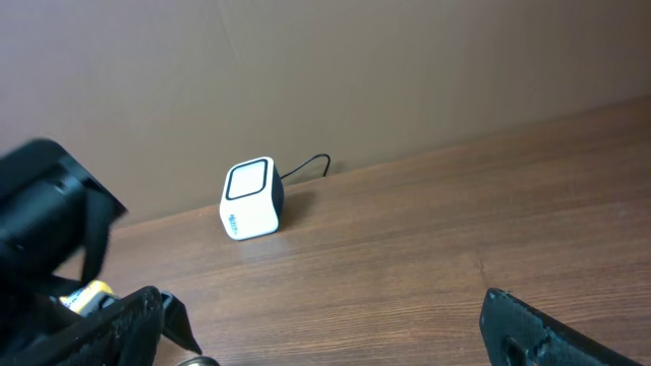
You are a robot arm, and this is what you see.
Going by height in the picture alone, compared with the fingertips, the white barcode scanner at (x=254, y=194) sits higher.
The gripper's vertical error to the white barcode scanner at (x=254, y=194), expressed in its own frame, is 15.8 centimeters down.
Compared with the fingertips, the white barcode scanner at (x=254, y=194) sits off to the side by 10.7 centimeters to the left.
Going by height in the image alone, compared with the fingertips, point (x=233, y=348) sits lower.
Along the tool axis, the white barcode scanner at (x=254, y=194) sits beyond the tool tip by 38.3 centimeters.
